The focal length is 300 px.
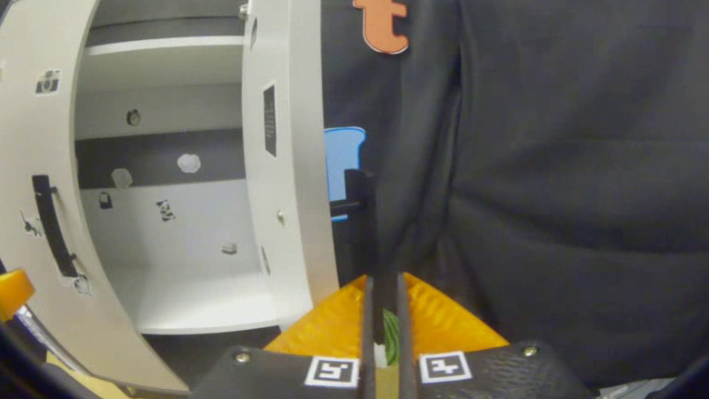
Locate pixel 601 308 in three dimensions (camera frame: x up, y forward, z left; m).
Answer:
(-0.337, 0.468, -0.572)

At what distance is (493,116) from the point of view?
74.8cm

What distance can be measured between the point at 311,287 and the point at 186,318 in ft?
1.07

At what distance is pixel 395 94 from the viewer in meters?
0.79

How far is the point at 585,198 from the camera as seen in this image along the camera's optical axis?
518 millimetres

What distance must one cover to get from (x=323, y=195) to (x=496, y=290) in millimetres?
829

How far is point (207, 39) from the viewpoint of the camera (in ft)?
0.92

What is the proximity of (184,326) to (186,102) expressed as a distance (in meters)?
0.44

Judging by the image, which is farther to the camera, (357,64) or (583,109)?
(357,64)

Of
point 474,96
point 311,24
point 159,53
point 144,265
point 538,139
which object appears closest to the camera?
point 311,24

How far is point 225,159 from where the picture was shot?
21.02 inches

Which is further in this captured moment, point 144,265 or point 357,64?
point 357,64

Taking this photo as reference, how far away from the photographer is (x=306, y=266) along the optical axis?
124 mm

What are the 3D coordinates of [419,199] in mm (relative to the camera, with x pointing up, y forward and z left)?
(-3, 856, -194)

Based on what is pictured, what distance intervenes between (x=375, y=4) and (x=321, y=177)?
910 mm

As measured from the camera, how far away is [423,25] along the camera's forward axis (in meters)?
0.78

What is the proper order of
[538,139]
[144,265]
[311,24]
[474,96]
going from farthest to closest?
[474,96] > [538,139] > [144,265] > [311,24]

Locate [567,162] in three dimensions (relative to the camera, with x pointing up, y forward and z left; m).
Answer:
(0.081, 0.556, -0.508)

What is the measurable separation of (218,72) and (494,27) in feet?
2.75

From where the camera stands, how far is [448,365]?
0.225 feet

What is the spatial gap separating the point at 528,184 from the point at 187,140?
79.9cm

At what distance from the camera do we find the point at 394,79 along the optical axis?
78.7 cm
